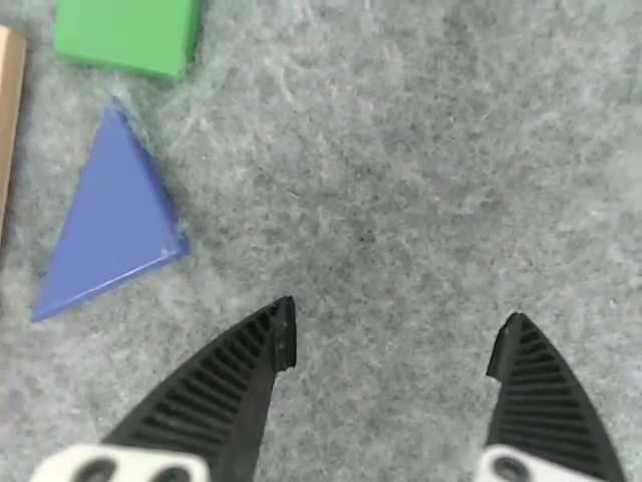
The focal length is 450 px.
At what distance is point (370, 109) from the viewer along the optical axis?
0.144 metres

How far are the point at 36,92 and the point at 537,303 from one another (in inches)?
6.69

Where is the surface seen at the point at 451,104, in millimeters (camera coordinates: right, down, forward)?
(43, -41, 145)

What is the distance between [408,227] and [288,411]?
0.071 meters

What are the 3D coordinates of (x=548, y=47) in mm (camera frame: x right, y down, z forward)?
(74, -60, 145)

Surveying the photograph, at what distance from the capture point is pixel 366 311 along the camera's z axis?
0.484ft

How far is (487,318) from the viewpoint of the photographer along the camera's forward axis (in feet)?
0.489

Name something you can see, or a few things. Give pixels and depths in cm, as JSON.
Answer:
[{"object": "violet triangle", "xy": [111, 226], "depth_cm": 13.6}]

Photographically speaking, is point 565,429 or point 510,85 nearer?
point 565,429

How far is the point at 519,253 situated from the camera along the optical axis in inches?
5.86

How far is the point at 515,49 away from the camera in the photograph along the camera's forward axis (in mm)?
145

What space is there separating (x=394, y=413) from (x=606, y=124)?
4.56 inches

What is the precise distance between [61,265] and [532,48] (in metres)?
0.159

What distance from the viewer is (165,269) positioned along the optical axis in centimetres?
14.3

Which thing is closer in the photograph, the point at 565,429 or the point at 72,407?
the point at 565,429

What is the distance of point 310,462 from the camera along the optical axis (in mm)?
149

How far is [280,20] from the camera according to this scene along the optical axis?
0.141 m

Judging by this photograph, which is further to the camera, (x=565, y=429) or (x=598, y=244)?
(x=598, y=244)
